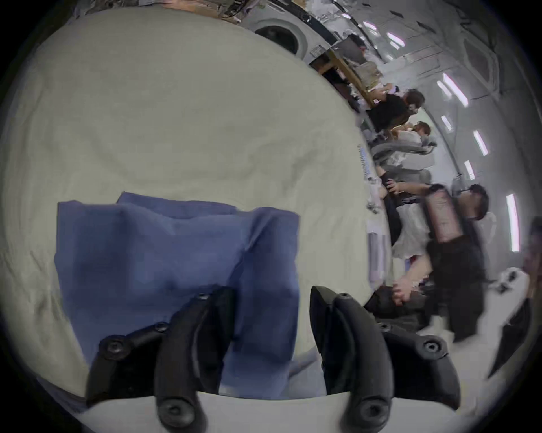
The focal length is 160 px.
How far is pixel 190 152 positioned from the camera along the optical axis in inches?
6.51

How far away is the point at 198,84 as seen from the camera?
183mm

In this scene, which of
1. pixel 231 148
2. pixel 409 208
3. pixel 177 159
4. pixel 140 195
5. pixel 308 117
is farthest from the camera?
pixel 409 208

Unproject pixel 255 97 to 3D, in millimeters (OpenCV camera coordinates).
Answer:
(-31, -234, 257)

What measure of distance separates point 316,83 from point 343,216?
25.66 inches

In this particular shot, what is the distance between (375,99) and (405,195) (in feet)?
3.030

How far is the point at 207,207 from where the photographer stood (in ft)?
0.538

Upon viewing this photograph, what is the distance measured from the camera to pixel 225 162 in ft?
0.632

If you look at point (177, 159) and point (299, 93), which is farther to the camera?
point (299, 93)

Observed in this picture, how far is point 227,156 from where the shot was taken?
0.644 ft

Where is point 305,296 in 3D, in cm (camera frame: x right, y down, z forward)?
(5.5, 12.7, 23.6)

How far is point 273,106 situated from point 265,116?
53mm

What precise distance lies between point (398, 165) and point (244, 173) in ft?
6.042

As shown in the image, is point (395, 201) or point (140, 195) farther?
point (395, 201)

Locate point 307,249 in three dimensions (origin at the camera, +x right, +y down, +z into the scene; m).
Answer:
(0.060, 0.054, 0.257)

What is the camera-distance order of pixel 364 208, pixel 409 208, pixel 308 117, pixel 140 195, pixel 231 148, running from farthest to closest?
pixel 409 208 > pixel 364 208 > pixel 308 117 > pixel 231 148 > pixel 140 195

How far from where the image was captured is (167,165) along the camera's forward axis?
146 millimetres

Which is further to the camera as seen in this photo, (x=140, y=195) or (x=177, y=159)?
(x=177, y=159)

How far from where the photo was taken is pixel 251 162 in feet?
0.721

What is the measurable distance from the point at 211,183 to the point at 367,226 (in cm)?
48.9

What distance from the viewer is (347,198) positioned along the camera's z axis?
0.397 m

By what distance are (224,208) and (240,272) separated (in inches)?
2.88

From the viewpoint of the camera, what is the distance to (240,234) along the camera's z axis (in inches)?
6.11
